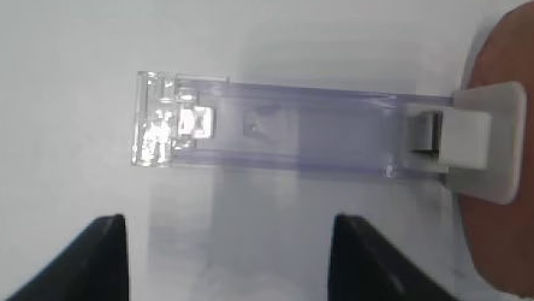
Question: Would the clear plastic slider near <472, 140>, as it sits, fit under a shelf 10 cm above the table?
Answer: yep

